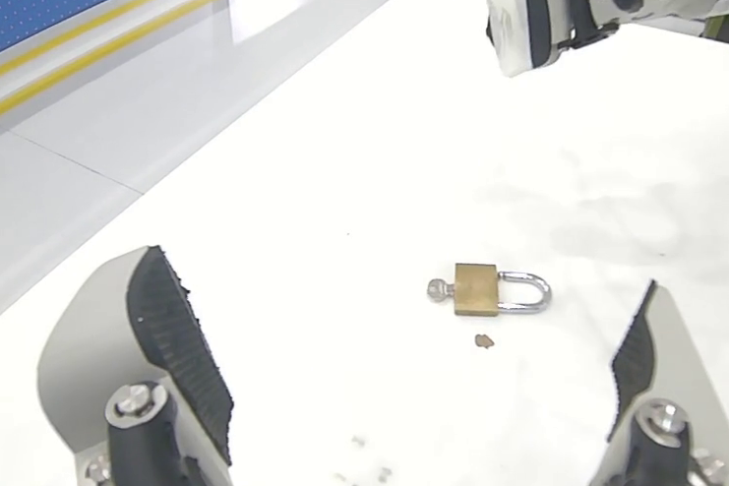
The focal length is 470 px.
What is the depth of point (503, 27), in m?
0.25
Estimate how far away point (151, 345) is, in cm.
9.3
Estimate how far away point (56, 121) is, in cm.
158.8
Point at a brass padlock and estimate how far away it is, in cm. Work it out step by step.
Position in the image: (474, 291)
Edges: (428, 290), (550, 290)
Span in the image = 550 - 428 = 122 px
Actual span ≈ 9.5 cm
Distance from the camera = focal length × actual span / span in the image = 470 × 9.5 / 122 = 36.6 cm
